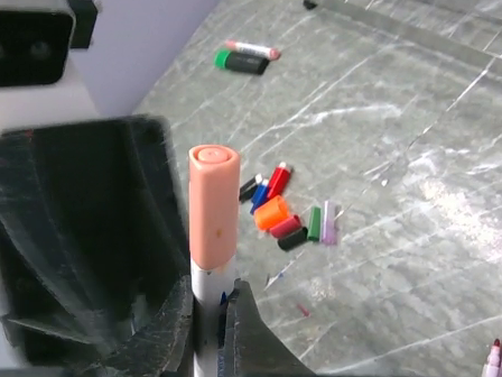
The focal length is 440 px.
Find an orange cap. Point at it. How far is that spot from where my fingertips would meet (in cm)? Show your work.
Where the fingertips would meet: pixel (214, 289), depth ≈ 14.9 cm
Orange cap: pixel (272, 213), depth ≈ 43.8 cm
Ahead = object depth - fingertip depth = 43.8 - 14.9 = 28.9 cm
Right of the fingertips ≈ 4.7 cm
Down from the fingertips ≈ -3.9 cm
Straight-line distance = sqrt(ahead^2 + right^2 + down^2) = sqrt(28.9^2 + 4.7^2 + (-3.9)^2) = 29.5 cm
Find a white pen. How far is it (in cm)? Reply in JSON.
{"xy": [489, 376], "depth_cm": 26.6}
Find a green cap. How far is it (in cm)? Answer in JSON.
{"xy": [220, 60], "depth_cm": 62.0}
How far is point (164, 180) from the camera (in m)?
0.199
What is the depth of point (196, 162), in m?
0.099
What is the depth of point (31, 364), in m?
0.189
